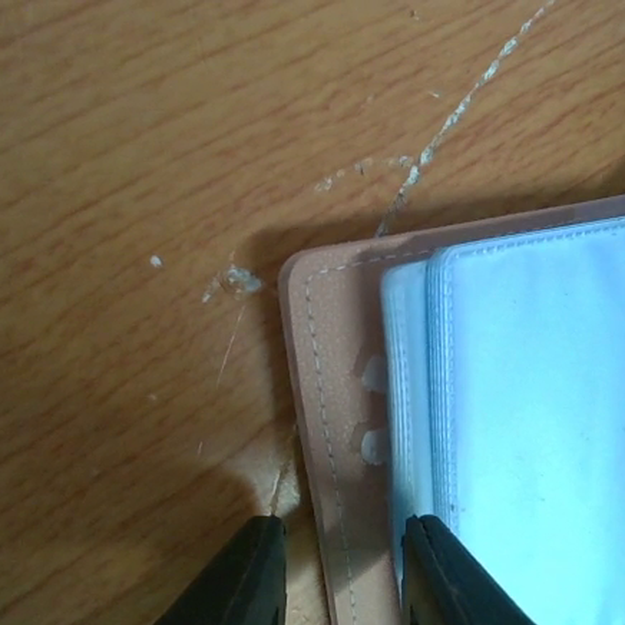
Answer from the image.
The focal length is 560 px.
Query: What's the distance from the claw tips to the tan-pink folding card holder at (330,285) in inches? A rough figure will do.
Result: 2 inches
